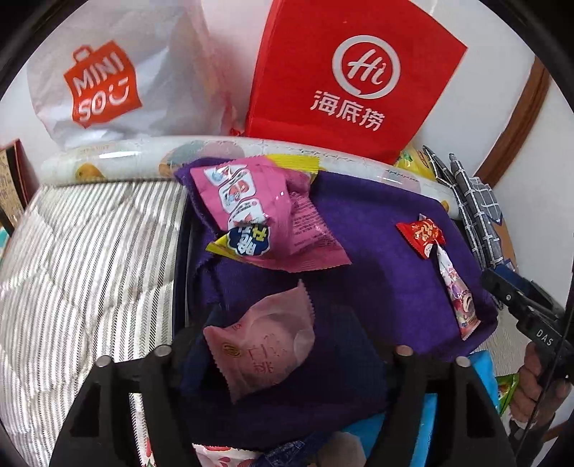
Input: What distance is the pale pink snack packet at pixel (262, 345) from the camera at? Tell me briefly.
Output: 102 mm, roughly.
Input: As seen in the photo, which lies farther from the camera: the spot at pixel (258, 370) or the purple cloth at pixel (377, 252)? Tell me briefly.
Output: That would be the purple cloth at pixel (377, 252).
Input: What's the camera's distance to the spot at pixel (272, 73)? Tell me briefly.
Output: The depth is 178 mm.
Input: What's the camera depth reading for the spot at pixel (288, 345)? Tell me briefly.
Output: Maybe 105 mm.
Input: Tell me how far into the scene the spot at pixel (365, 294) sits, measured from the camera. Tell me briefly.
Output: The depth is 176 mm.
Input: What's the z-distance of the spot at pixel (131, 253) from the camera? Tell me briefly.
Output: Looks like 146 mm.
